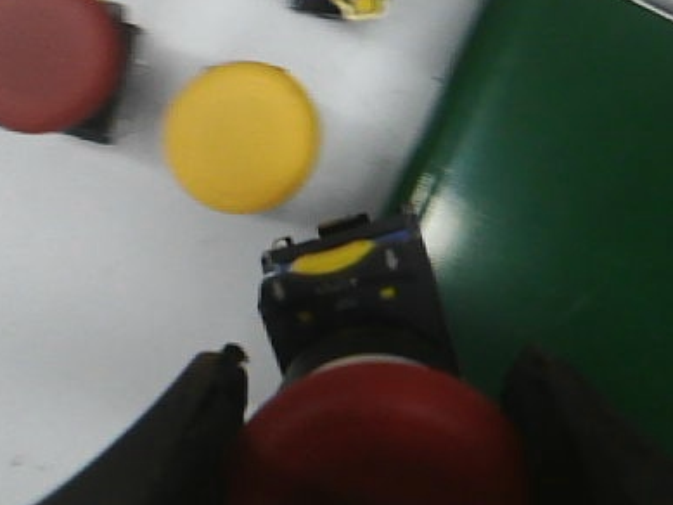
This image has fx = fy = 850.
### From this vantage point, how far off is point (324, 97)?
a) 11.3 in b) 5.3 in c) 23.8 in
a

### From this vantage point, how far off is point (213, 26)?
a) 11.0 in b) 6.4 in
a

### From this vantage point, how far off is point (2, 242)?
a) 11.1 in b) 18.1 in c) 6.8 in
a

